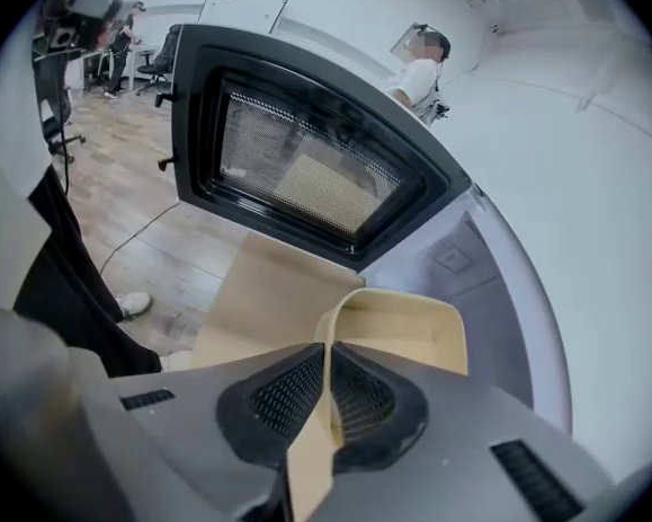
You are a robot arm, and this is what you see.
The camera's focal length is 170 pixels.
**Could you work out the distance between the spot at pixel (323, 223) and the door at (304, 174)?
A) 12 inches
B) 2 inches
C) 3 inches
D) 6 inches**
C)

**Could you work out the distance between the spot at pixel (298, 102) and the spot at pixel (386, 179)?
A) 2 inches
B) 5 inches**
B)

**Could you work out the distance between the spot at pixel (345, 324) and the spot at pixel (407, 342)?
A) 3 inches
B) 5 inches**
A)

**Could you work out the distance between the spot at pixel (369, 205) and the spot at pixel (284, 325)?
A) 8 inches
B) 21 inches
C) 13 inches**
A)

